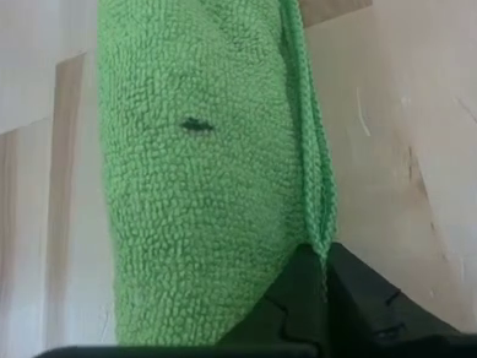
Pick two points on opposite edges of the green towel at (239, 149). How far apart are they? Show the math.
Actual size ≈ 6.5 cm
Edges: (105, 160), (325, 143)
Size in pixels = sqrt((325 - 105)^2 + (160 - 143)^2) = 221 px
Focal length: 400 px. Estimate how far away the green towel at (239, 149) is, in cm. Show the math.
Depth = focal length * actual size / size in pixels = 400 * 6.5 / 221 = 11.8 cm
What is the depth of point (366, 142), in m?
0.12
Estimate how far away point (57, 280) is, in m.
0.14
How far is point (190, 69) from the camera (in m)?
0.12
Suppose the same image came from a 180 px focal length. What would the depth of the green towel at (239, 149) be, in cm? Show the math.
Depth = focal length * actual size / size in pixels = 180 * 6.5 / 221 = 5.3 cm
